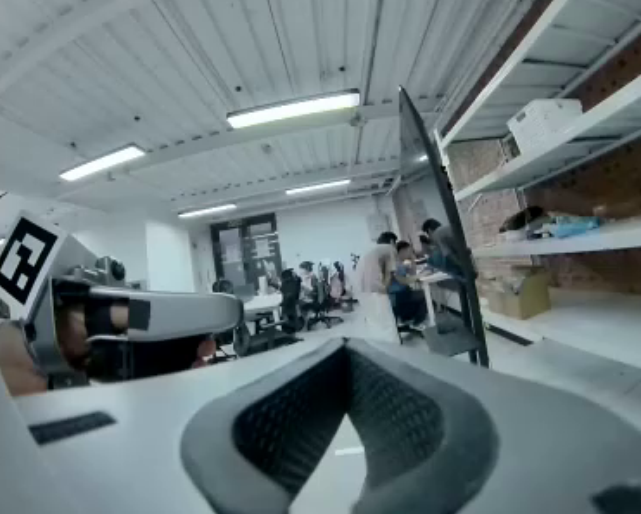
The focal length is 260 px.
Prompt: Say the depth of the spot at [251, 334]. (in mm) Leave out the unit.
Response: 2832

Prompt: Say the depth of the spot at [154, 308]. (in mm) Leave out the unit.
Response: 156

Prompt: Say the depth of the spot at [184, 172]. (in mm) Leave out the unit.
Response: 3710

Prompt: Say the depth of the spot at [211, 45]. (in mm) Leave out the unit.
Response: 1568

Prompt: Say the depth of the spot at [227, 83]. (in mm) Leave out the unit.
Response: 2051

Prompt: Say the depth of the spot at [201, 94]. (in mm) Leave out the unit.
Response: 2113

